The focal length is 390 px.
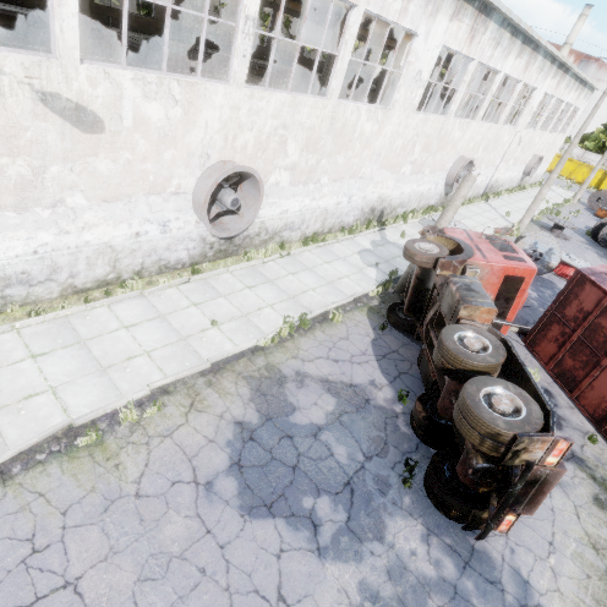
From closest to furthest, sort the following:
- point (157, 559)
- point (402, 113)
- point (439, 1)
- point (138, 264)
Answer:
point (157, 559)
point (138, 264)
point (439, 1)
point (402, 113)

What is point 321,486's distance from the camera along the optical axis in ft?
25.1

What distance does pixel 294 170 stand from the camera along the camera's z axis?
1330cm

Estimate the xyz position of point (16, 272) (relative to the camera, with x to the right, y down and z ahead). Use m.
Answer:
(-6.40, -0.71, 8.46)

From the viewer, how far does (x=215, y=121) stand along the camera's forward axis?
995 centimetres

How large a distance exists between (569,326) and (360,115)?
9.95m

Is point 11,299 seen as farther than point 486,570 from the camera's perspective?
Yes

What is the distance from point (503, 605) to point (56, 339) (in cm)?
995

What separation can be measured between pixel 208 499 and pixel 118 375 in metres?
3.32

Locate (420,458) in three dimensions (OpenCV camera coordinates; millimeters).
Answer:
(2550, 3381, 8879)

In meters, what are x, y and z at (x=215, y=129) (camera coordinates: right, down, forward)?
(-2.33, -4.63, 10.08)

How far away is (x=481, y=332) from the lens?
8478mm

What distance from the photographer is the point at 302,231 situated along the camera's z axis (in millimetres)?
15838

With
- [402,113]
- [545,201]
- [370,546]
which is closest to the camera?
[370,546]

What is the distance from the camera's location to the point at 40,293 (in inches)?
361

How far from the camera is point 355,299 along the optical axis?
13.5m

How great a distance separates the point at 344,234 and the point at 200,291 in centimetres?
813

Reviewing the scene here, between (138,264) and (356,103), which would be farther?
(356,103)

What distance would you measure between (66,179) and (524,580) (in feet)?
38.7

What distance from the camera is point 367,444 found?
876 cm

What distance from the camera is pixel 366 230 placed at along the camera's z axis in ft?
62.3

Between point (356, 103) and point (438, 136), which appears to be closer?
point (356, 103)

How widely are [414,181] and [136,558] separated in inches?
785
